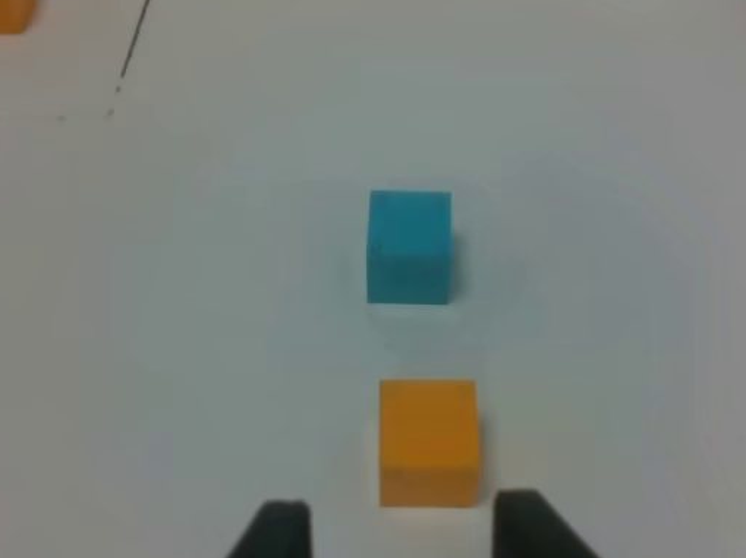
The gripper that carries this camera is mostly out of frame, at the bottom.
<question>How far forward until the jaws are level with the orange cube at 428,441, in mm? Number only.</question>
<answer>204</answer>
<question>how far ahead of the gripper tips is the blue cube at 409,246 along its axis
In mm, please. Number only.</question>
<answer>289</answer>
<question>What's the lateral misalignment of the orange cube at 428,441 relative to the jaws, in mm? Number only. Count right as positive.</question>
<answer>29</answer>
